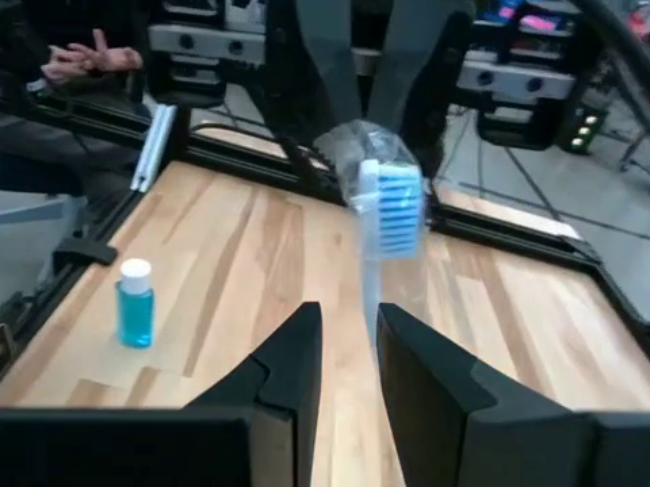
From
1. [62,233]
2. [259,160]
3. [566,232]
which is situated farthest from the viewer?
[62,233]

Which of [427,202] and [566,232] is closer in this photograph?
[427,202]

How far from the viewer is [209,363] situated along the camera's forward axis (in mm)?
412

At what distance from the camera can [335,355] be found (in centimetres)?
46.6

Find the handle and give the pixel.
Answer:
(369,318)

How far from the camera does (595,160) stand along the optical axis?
16.568 feet

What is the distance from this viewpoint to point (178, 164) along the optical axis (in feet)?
2.246

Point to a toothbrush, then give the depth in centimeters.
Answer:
[389, 203], 11.7 centimeters

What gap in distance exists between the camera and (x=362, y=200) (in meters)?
0.118

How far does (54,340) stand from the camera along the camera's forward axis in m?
0.381

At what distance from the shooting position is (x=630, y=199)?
13.921 ft

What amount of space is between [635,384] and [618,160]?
555.8cm

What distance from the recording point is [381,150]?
12.1 cm

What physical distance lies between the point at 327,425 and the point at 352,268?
0.242 m

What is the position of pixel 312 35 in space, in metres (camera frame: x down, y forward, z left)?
(-0.071, 0.151, 0.004)

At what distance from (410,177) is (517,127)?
0.112 meters

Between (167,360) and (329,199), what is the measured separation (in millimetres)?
400

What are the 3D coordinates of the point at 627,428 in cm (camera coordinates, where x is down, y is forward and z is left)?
(1.5, 3.5, -2.4)

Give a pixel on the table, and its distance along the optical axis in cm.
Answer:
[267, 284], 52.3 cm

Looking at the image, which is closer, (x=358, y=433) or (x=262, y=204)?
(x=358, y=433)
